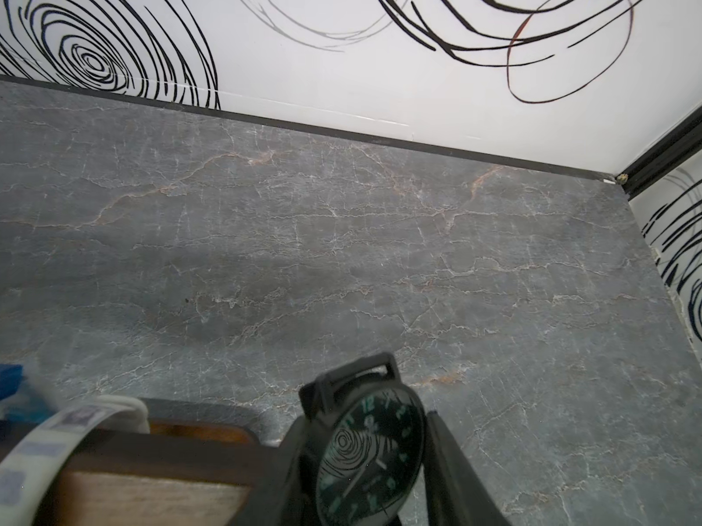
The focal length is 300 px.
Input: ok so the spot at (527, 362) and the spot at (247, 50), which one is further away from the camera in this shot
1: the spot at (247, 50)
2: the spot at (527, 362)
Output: 1
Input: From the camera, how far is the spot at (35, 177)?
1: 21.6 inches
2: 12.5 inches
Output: 2
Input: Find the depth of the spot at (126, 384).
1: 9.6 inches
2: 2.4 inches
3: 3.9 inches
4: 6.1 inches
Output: 1
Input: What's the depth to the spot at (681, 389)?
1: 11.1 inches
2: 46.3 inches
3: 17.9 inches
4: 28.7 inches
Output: 1
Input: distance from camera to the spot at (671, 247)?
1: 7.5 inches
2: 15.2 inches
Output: 2
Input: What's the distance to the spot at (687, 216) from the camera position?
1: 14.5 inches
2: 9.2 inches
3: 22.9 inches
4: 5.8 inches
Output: 1
